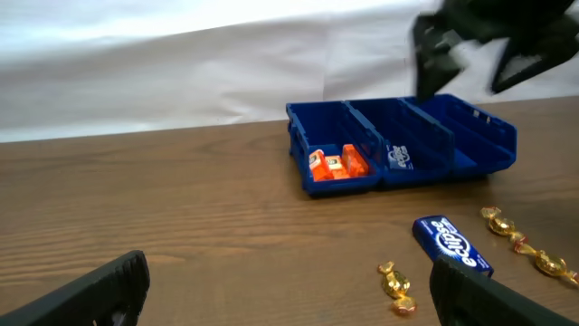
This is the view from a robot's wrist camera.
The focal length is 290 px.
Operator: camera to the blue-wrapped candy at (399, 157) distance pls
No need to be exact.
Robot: 449 mm
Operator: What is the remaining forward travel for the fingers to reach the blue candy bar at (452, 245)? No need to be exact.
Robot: 165 mm
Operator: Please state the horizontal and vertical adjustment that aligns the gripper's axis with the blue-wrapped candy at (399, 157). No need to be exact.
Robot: right: 156 mm, down: 118 mm
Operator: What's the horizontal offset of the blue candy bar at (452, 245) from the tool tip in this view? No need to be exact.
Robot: right: 160 mm
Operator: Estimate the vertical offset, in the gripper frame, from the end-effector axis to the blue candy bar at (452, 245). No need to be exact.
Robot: down: 130 mm
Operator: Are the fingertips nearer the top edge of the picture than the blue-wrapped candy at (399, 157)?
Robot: no
